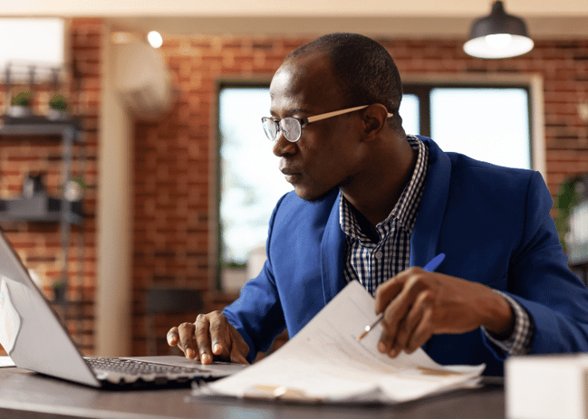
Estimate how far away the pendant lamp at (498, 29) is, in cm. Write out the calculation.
Edge pixels: (463, 44), (534, 44)
True size: about 36.9 cm
Apparent size = 534 - 463 = 71 px
Focal length: about 610 px
Distance = focal length * true size / apparent size = 610 * 36.9 / 71 = 317.0 cm
